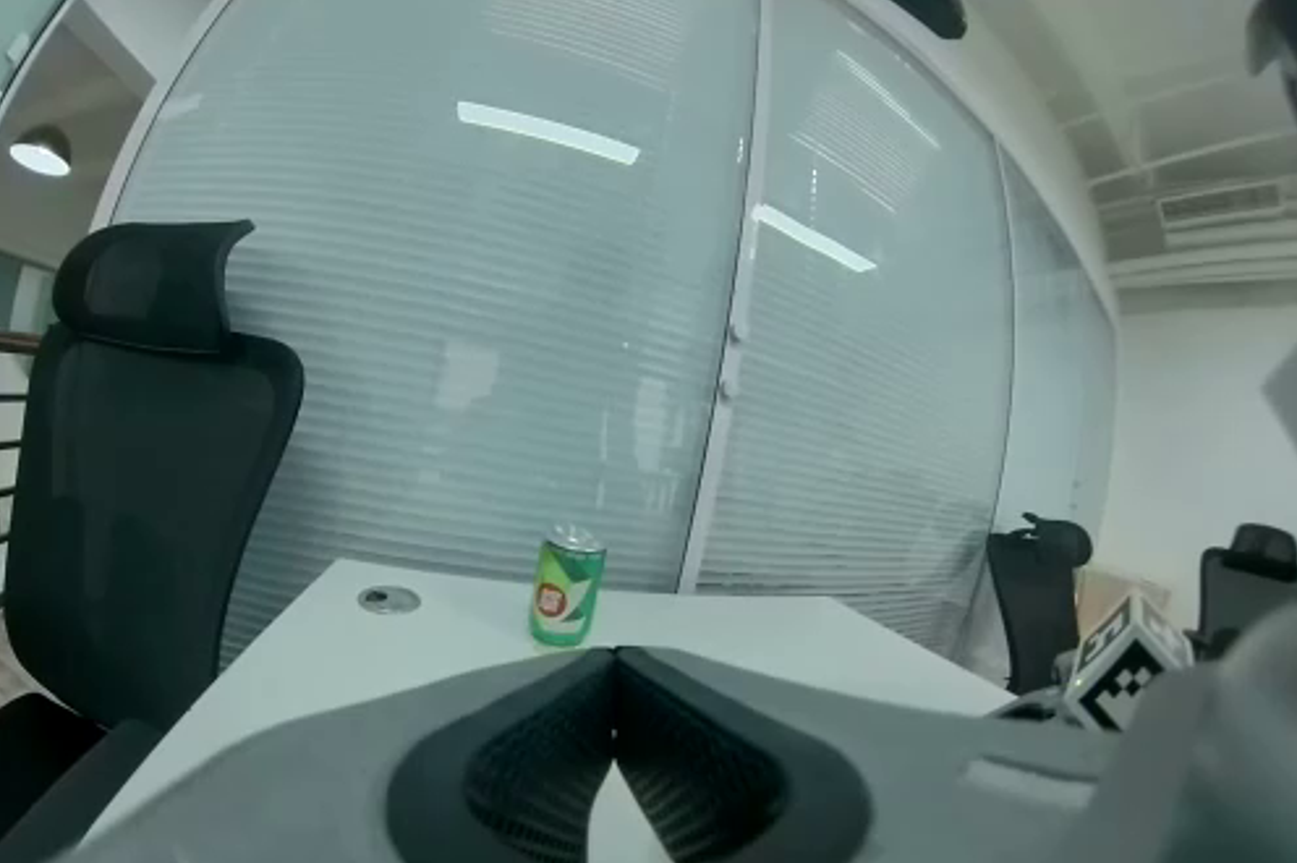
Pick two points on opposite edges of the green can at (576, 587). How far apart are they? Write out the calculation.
Real size ≈ 6.0 cm
Edges: (537, 580), (598, 592)
Size in pixels = sqrt((598 - 537)^2 + (592 - 580)^2) = 62 px
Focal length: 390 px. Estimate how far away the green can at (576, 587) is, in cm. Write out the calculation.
Distance from the camera = focal length * real size / size in pixels = 390 * 6.0 / 62 = 37.7 cm
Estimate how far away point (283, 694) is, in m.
0.204
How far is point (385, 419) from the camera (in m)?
0.500
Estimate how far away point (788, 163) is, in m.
0.621
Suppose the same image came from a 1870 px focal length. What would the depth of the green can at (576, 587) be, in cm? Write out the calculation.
Distance from the camera = focal length * real size / size in pixels = 1870 * 6.0 / 62 = 181.0 cm
